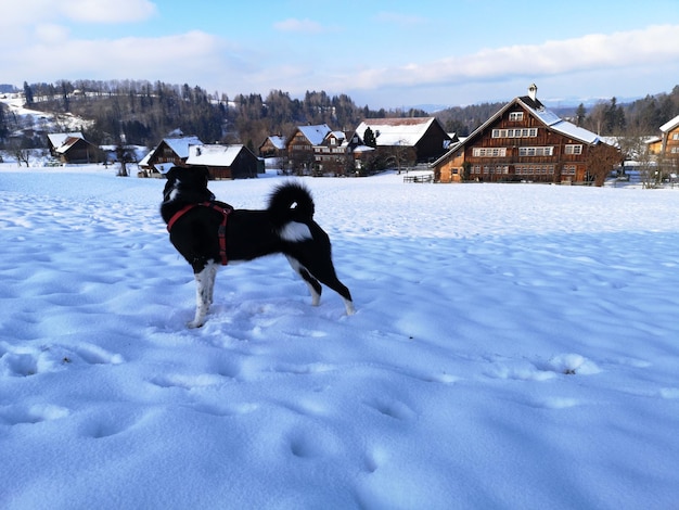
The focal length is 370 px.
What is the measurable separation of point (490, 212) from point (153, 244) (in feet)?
43.8

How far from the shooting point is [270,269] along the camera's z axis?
5.18 meters

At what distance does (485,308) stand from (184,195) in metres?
3.27

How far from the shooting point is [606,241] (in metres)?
9.20

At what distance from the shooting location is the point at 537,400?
233cm

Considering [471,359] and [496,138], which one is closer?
[471,359]

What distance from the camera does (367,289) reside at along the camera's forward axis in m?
4.58

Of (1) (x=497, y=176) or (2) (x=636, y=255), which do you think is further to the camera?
(1) (x=497, y=176)

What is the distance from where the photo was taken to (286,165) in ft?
203

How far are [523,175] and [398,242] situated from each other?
37030mm

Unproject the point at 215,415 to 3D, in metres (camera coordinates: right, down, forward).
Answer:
(-0.68, 0.88, 2.04)

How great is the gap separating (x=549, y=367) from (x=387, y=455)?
1.72 m

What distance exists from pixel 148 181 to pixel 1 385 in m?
38.1

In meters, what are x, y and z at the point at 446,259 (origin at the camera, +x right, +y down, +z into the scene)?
(1.88, 0.09, 6.56)

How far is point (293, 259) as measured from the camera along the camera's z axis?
12.2 feet

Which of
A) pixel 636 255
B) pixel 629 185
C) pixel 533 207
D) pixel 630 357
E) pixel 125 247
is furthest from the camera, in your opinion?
pixel 629 185

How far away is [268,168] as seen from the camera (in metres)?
67.7

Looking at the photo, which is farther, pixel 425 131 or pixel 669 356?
pixel 425 131

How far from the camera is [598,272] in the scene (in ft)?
19.7

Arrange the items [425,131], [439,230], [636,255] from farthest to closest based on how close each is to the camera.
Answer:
[425,131]
[439,230]
[636,255]

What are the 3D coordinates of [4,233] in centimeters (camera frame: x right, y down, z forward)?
(-565, -36, 629)

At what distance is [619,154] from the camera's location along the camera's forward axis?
3438 cm

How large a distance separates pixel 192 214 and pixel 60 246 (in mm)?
3640
